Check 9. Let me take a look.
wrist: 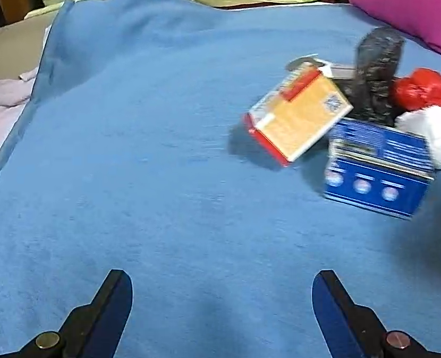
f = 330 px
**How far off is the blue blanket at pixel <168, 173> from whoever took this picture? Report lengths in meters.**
Approximately 0.301 m

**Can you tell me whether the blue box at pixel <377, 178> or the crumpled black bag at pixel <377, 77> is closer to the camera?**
The blue box

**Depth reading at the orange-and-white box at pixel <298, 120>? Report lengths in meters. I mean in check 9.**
Approximately 0.266 m

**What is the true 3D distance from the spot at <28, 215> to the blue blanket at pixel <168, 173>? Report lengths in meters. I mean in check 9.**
Approximately 0.147 m

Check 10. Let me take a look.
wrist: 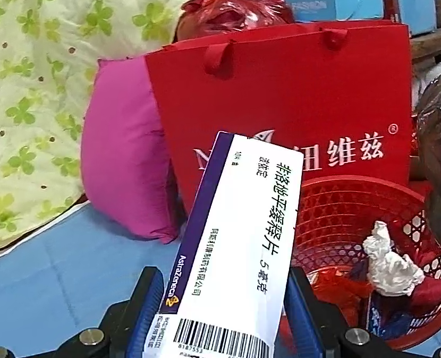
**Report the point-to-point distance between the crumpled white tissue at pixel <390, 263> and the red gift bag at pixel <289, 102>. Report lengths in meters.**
Approximately 0.206 m

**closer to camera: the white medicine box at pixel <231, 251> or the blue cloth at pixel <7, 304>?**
The white medicine box

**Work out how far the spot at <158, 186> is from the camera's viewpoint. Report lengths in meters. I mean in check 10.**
Approximately 0.584 m

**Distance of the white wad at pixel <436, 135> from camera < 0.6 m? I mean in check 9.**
Yes

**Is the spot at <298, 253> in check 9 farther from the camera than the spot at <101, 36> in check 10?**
No

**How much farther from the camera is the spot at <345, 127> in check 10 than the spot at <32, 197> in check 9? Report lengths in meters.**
0.080 m

